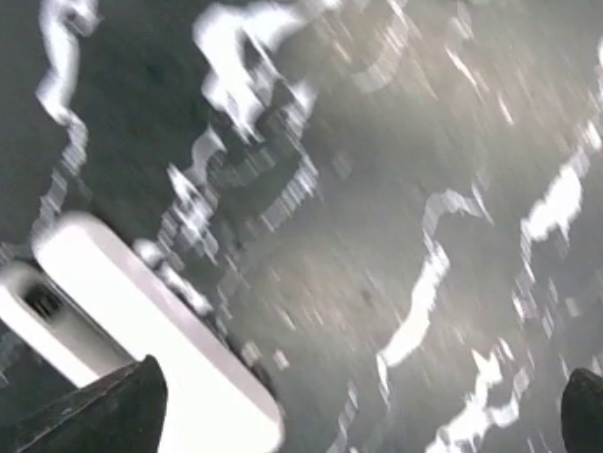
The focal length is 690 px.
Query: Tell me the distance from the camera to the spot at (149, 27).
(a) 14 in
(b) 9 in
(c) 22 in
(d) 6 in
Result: b
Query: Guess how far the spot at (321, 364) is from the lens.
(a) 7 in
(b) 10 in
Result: b
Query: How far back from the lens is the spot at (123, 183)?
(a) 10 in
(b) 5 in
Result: a
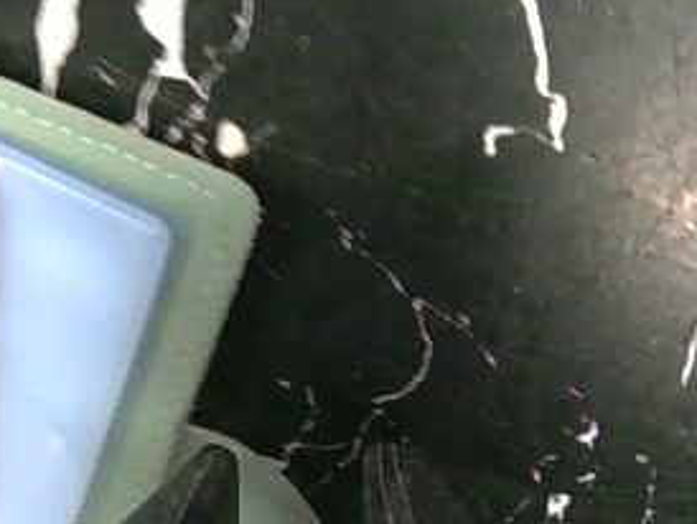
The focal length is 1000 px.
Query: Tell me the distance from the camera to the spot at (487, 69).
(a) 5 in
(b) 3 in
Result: a
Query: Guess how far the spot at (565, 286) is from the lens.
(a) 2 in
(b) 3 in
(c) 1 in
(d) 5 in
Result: d
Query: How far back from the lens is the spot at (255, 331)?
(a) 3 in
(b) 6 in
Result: b
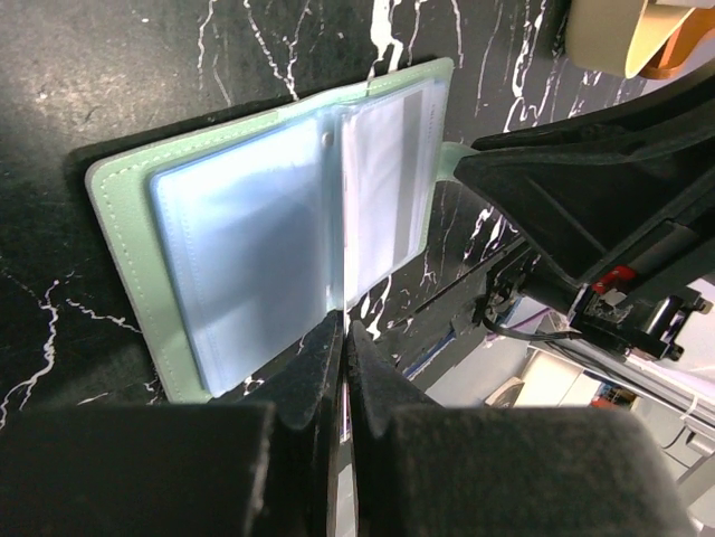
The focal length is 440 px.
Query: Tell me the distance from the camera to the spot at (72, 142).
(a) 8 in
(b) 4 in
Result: b
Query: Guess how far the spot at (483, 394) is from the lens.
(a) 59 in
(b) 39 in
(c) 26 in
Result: c
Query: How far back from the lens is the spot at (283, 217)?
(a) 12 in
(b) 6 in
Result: b
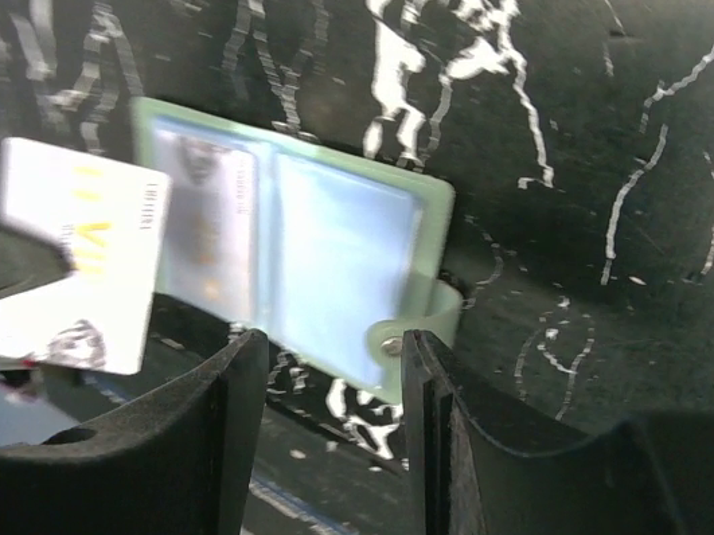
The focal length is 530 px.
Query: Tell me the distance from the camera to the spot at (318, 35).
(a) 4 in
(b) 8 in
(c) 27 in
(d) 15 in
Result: b
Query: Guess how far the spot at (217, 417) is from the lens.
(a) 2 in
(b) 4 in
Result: b
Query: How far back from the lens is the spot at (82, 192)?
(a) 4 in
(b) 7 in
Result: b
